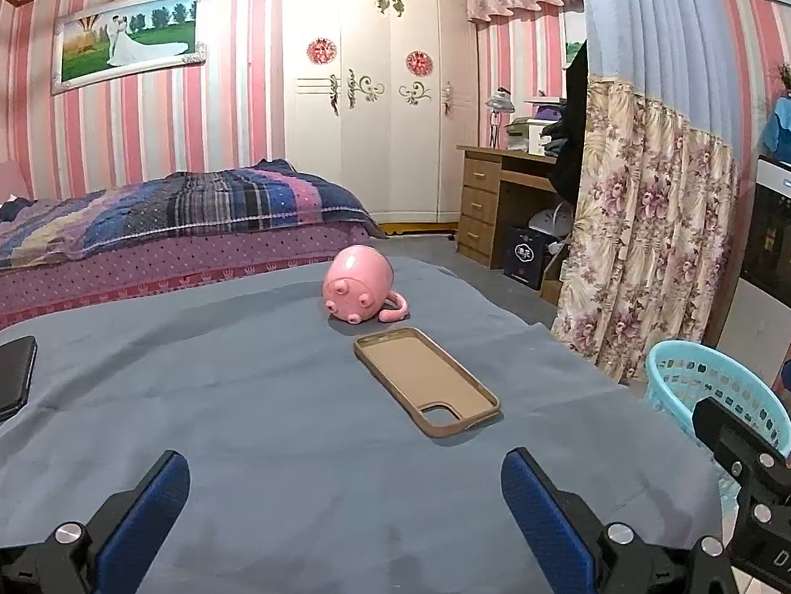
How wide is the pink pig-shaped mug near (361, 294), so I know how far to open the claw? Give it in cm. 9.0 cm
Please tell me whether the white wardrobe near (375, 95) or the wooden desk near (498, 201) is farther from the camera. the white wardrobe
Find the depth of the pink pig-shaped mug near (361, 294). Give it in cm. 41.7 cm
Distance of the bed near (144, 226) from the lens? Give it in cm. 111.8 cm
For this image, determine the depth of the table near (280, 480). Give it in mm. 244 mm
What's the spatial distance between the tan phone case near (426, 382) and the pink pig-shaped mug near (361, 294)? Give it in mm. 132 mm
